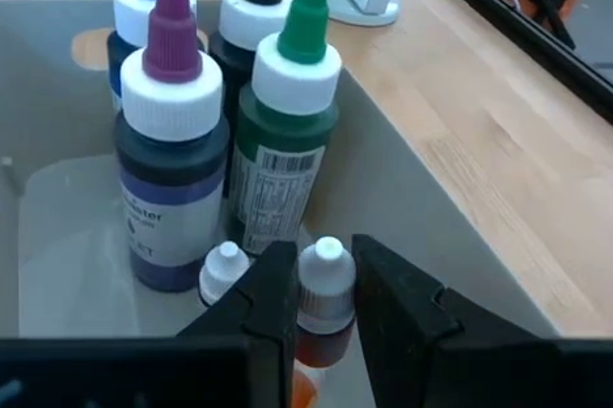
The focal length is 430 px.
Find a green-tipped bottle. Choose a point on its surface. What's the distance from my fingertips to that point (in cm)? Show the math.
Where the fingertips would meet: at (323, 250), depth ≈ 10.9 cm
Green-tipped bottle: at (287, 117), depth ≈ 13.2 cm
Ahead = object depth − fingertip depth = 13.2 − 10.9 = 2.3 cm
Right of the fingertips ≈ -0.9 cm
Down from the fingertips ≈ -3.7 cm
Distance = √(ahead² + right² + down²) = √(2.3² + (-0.9)² + (-3.7)²) = 4.4 cm
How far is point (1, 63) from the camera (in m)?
0.163
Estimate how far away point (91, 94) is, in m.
0.188
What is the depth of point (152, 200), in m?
0.131
